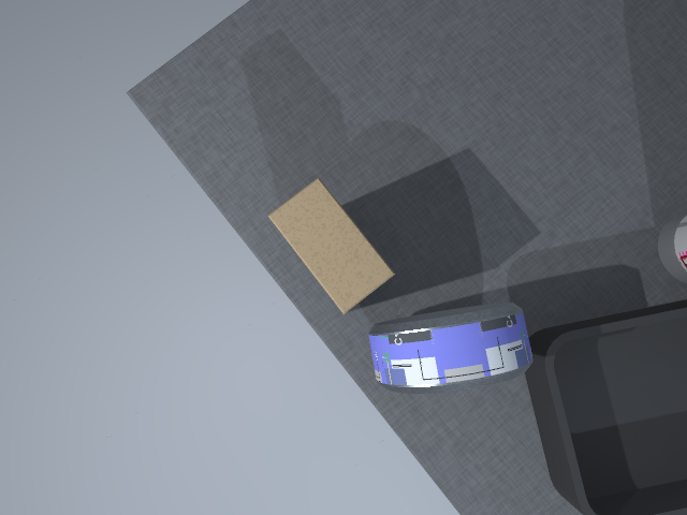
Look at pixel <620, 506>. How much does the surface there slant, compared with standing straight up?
0 degrees
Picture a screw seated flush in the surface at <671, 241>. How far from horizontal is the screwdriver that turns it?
1 degree
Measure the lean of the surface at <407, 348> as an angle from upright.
52 degrees
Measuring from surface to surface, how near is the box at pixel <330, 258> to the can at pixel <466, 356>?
1.5 cm
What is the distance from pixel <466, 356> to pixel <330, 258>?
7.9 cm
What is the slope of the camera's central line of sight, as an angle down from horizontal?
83 degrees
